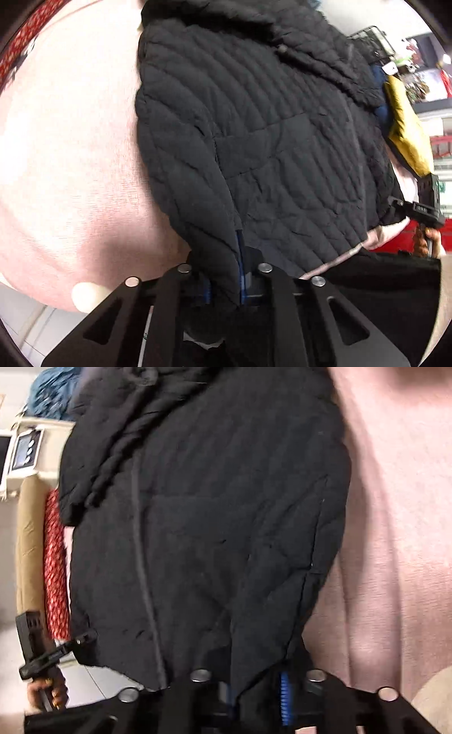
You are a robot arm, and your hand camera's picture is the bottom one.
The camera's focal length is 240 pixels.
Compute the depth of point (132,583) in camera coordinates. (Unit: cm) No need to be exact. That's 25 cm.
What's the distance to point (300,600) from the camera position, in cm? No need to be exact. Looks like 12 cm.
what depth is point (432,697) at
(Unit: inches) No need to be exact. About 3 in.
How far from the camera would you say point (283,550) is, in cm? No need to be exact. Point (283,550) sits about 13 cm away.
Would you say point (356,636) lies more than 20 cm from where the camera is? no
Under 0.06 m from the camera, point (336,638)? no
